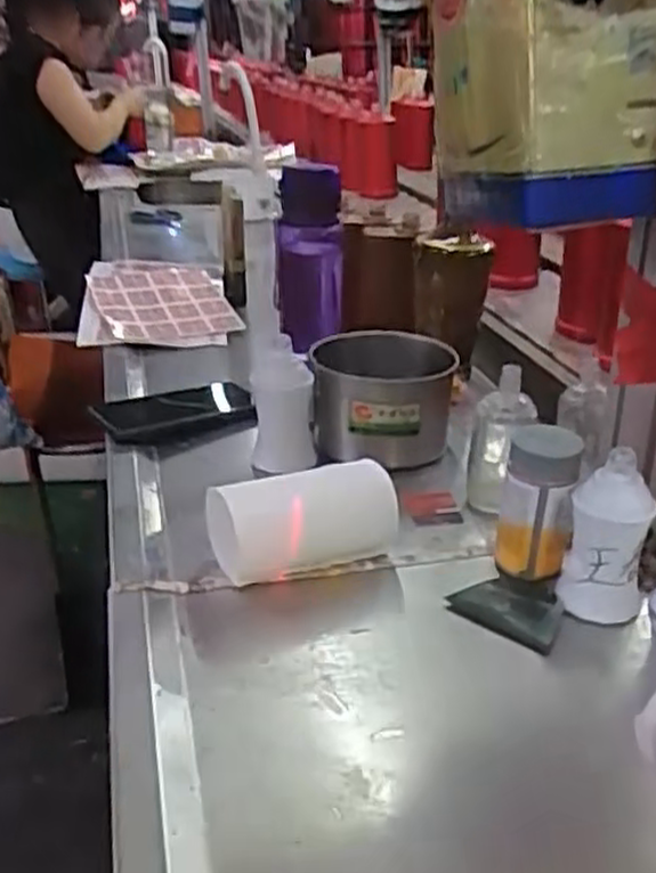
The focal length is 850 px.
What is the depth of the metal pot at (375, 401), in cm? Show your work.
Opposite edges: (310, 366), (458, 366)
Actual size ≈ 14.5 cm
Apparent size = 458 - 310 = 148 px
Depth = focal length × actual size / apparent size = 850 × 14.5 / 148 = 83.3 cm
